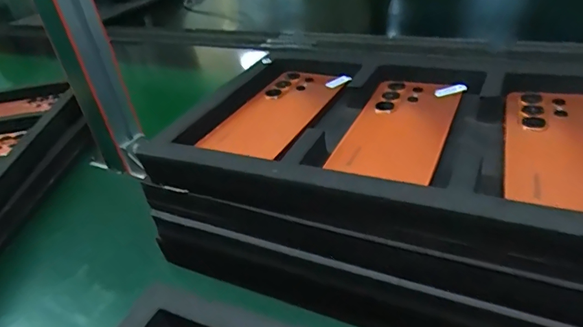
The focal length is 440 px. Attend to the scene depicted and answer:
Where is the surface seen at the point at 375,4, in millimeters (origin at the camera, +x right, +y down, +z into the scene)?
(234, -444, 1235)

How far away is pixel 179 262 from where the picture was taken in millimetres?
421

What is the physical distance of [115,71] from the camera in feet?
1.680

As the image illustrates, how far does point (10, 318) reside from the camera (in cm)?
40.2

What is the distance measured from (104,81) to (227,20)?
1374mm

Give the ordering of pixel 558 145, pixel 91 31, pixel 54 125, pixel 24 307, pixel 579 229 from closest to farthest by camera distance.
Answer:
pixel 579 229 → pixel 558 145 → pixel 24 307 → pixel 91 31 → pixel 54 125

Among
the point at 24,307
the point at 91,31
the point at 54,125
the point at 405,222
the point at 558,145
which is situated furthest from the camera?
the point at 54,125

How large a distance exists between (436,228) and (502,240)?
1.42 inches

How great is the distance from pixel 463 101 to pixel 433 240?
172 millimetres

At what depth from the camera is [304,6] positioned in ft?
6.790

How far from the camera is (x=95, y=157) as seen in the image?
586 millimetres

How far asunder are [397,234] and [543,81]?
21.1 cm

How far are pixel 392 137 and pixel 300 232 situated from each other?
4.18 inches

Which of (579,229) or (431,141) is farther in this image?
(431,141)

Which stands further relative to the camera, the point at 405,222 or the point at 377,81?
the point at 377,81

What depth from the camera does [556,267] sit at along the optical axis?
24.4 centimetres

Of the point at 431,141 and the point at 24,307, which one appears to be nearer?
the point at 431,141

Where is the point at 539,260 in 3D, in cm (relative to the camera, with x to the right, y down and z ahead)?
(13.8, 5.4, 24.6)

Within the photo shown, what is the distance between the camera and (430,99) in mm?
394

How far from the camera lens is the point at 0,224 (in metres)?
0.478

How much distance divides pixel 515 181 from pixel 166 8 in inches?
51.95

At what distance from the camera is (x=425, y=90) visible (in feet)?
1.331

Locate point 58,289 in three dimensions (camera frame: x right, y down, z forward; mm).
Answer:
(-217, 118, 413)
